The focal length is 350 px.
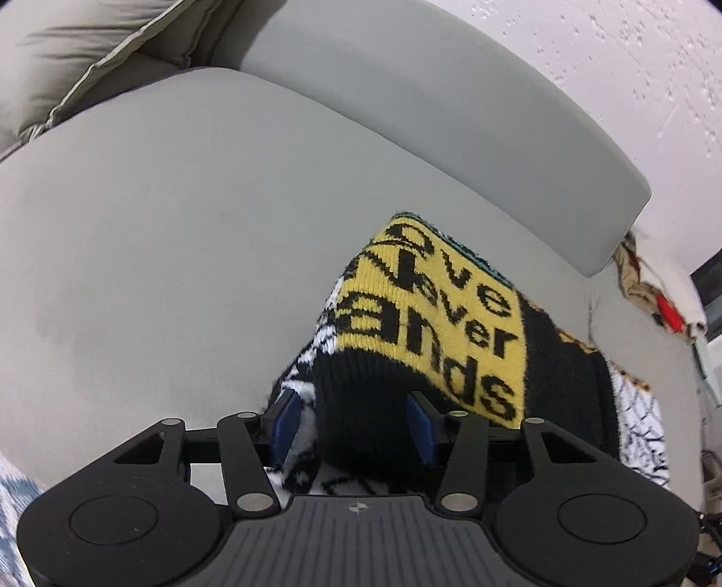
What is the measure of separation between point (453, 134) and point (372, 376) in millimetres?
511

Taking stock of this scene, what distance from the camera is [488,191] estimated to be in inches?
21.90

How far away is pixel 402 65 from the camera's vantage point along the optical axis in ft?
1.62

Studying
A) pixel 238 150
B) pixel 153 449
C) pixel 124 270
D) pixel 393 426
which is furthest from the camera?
pixel 238 150

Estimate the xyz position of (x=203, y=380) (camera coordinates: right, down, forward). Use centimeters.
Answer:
(-10.8, 5.9, 21.8)

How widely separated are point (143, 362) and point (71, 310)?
0.08 m

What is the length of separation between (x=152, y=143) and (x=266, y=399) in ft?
1.08

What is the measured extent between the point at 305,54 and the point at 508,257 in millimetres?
486

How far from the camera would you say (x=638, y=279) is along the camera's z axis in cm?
46.4

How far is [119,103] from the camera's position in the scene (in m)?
0.36

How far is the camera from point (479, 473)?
67 millimetres

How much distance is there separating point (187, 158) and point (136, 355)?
24.6 cm

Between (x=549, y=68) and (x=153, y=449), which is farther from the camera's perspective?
(x=549, y=68)

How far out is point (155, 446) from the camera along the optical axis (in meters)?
0.08

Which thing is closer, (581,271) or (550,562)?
(550,562)

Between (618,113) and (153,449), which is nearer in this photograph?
(153,449)

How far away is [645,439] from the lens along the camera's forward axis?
0.33m

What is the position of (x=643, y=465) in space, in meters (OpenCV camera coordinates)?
(0.368, 0.213, 0.301)

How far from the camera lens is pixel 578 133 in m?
0.48

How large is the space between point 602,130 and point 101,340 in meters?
0.77

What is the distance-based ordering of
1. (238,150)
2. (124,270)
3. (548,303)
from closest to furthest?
1. (124,270)
2. (238,150)
3. (548,303)

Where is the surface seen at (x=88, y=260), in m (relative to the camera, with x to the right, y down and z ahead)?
(-0.225, -0.032, 0.225)

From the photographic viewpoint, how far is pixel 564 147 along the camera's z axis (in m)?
0.49
